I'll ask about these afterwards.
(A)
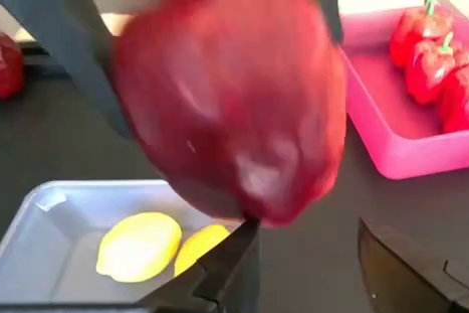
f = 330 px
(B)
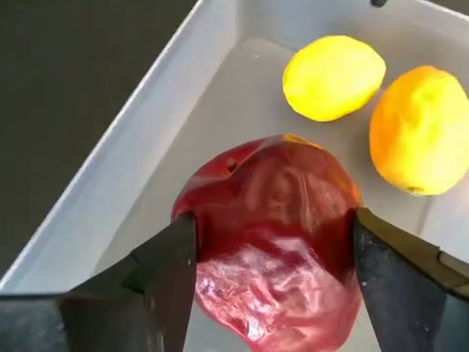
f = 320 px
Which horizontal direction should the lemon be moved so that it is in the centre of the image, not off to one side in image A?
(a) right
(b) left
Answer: (a) right
